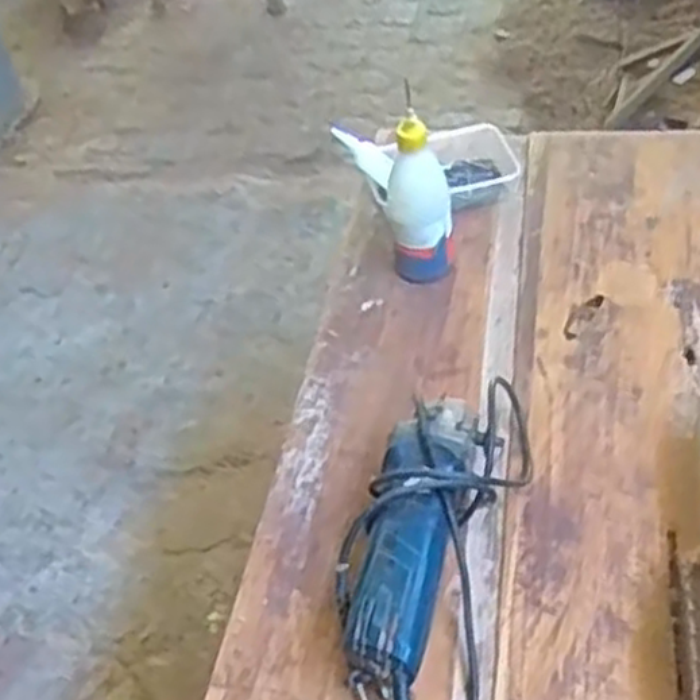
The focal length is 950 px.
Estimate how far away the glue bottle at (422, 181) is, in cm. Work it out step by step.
Edges: (405, 79), (439, 279)
Actual span ≈ 20.6 cm
Span in pixels = √((439 − 405)² + (279 − 79)²) = 203 px
Distance from the camera = focal length × actual span / span in pixels = 950 × 20.6 / 203 = 96.4 cm
